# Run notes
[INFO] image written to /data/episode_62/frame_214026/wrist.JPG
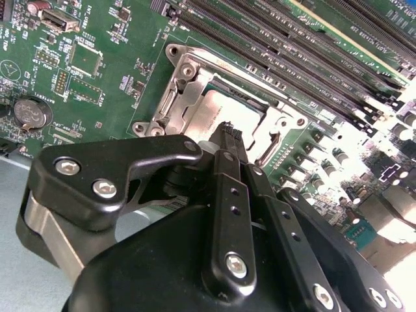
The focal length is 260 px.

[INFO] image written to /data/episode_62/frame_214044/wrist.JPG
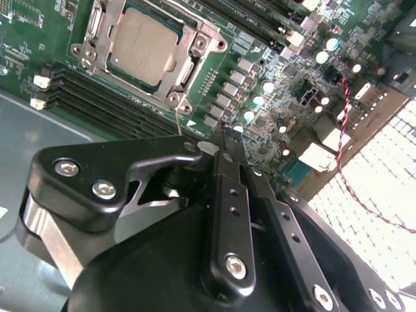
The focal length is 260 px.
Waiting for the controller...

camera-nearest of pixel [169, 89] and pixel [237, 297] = pixel [237, 297]
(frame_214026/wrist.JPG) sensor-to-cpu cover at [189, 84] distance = 154 millimeters
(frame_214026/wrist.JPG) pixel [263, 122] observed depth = 165 millimeters
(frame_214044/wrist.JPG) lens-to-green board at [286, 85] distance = 195 millimeters
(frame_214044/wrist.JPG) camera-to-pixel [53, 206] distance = 69 millimeters
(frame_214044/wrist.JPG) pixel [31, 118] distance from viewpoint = 210 millimeters
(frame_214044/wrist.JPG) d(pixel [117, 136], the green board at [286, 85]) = 149 millimeters
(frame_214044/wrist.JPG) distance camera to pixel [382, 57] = 179 millimeters
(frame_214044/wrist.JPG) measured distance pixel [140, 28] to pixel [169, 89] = 46 millimeters
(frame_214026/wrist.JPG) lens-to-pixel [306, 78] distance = 157 millimeters
